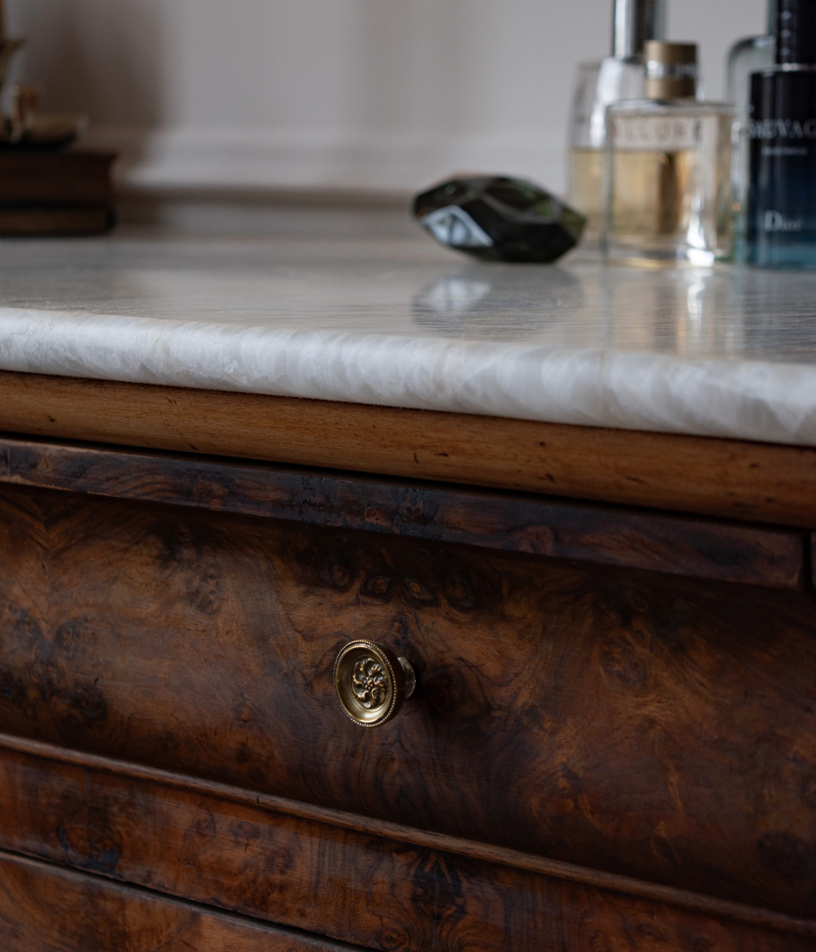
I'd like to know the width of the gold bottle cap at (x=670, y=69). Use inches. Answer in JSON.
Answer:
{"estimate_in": 0.9}
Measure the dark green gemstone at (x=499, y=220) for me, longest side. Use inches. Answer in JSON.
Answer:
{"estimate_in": 3.1}
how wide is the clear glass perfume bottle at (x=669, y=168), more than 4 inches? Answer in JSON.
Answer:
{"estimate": false}
